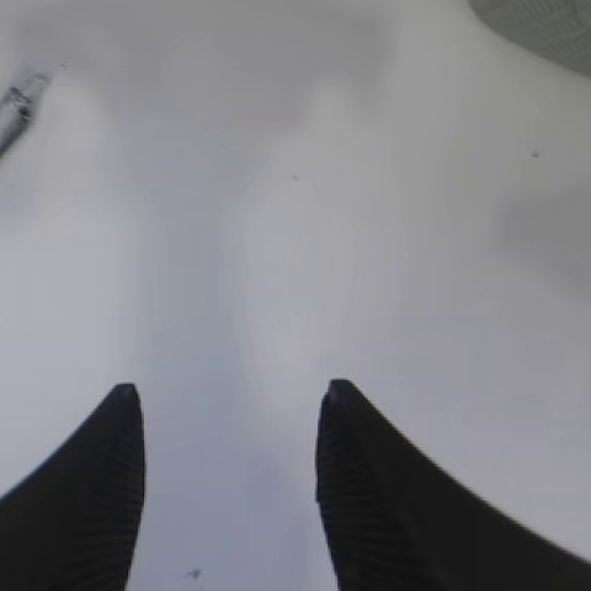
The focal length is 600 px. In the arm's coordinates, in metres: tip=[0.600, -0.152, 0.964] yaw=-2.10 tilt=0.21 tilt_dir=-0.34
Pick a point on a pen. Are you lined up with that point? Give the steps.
Pen: at (8, 120)
Going straight down, the gripper lands at: (234, 248)
Error right in the picture ≈ -0.102 m
Error up in the picture ≈ 0.058 m
Picture right, in the arm's axes = (cos(yaw), sin(yaw)) = (cos(-2.10), sin(-2.10)) = (-0.505, -0.863)
Picture up, in the arm's axes = (-sin(yaw), cos(yaw)) = (0.863, -0.505)
Move = error right × picture right + error up × picture up = -0.102 × (-0.505, -0.863) + 0.058 × (0.863, -0.505) = (0.102, 0.059) m
Target = tip + move = (0.600, -0.152) + (0.102, 0.059) = (0.702, -0.093) m
Length of the move = √(0.102² + 0.059²) = 0.118 m
Lined up (within 0.02 m)? 0.118 ≥ 0.02, so no
